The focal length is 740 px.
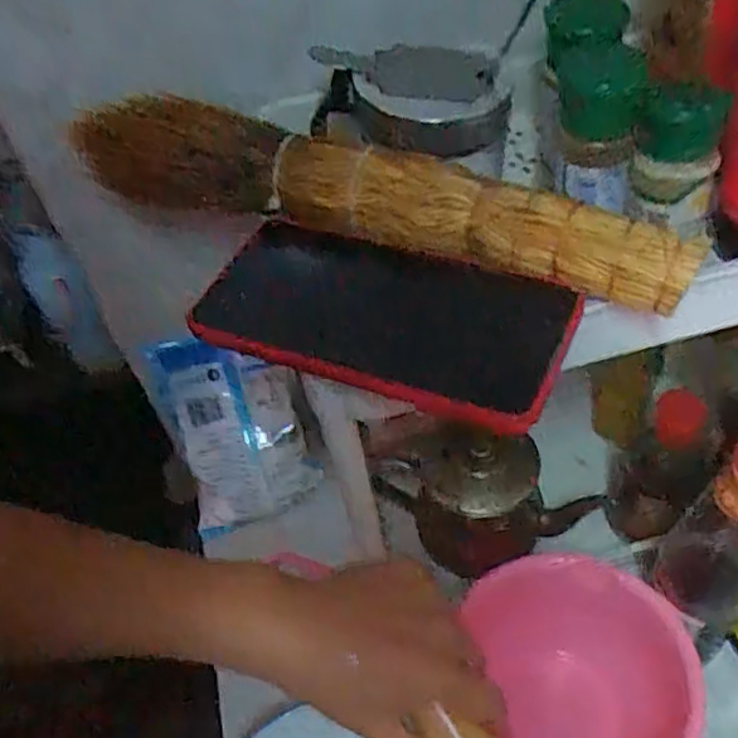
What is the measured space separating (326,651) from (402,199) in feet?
0.664

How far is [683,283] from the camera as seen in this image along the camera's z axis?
0.292 metres

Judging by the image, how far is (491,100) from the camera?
0.366m

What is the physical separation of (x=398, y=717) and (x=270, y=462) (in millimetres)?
300

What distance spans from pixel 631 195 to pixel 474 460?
0.210 metres

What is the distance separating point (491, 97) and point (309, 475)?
35.1 centimetres

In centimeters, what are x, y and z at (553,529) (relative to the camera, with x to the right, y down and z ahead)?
(14.0, 12.2, 54.4)

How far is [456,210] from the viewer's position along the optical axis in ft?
1.069

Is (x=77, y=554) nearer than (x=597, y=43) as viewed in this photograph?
Yes

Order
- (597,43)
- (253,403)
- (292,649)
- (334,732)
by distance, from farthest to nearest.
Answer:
1. (253,403)
2. (334,732)
3. (597,43)
4. (292,649)

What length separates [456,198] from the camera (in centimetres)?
32.4

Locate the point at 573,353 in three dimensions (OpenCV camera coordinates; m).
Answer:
(0.097, -0.007, 0.344)

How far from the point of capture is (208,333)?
322 mm

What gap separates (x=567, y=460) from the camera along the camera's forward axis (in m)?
0.655

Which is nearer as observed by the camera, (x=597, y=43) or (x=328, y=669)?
(x=328, y=669)

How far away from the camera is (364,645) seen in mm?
324

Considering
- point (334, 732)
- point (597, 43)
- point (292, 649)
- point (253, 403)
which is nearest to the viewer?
point (292, 649)

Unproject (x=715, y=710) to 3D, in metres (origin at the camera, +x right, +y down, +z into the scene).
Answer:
(0.243, 0.239, 0.483)

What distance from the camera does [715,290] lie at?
336 millimetres

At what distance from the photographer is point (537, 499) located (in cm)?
52.6

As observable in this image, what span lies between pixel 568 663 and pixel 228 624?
0.299 m

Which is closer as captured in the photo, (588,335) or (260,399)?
(588,335)

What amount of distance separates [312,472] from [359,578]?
26.5cm
